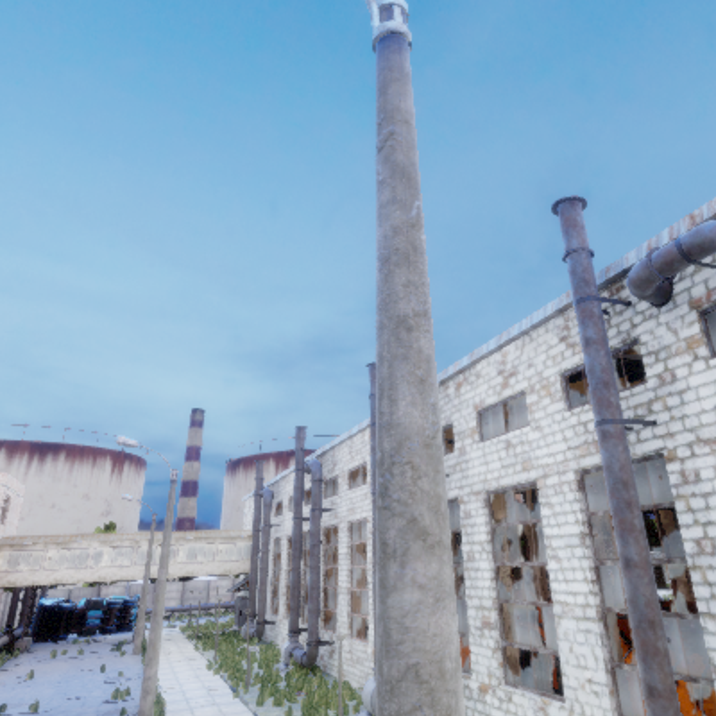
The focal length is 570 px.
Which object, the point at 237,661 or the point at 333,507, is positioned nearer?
the point at 333,507

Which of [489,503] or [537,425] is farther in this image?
[489,503]

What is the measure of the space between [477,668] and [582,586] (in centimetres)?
587

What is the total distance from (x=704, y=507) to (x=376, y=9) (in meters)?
10.8

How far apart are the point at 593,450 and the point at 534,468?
2.47 meters

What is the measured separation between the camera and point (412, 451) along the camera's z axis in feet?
9.42

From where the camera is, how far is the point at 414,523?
2763mm

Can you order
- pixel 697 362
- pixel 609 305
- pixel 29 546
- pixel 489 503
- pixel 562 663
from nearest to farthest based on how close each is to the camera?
pixel 697 362
pixel 609 305
pixel 562 663
pixel 489 503
pixel 29 546

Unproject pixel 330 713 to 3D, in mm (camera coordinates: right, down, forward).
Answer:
(-830, 13054, 23130)

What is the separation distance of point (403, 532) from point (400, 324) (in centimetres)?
104

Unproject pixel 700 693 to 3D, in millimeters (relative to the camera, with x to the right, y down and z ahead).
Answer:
(8138, 7828, 13634)

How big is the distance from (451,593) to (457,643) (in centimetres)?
20

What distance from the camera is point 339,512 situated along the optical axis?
31.8 metres

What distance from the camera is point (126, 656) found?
42560 millimetres

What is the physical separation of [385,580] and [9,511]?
188 feet

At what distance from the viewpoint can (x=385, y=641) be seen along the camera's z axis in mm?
2681

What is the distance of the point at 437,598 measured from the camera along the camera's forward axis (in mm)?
2675

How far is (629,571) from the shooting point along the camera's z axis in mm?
10819

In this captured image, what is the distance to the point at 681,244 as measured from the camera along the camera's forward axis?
32.5 feet

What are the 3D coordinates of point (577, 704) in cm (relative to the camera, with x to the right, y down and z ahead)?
(516, 792, 1372)

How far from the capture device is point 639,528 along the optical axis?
10.9 metres

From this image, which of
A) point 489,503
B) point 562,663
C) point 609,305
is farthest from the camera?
point 489,503

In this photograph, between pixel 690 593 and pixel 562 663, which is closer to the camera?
pixel 562 663
